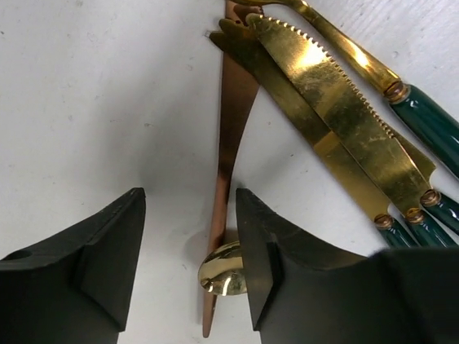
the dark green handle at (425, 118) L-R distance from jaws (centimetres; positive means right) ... 8.7
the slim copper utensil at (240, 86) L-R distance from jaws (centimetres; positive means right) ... 2.1
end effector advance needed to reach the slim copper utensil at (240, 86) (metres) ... 0.014
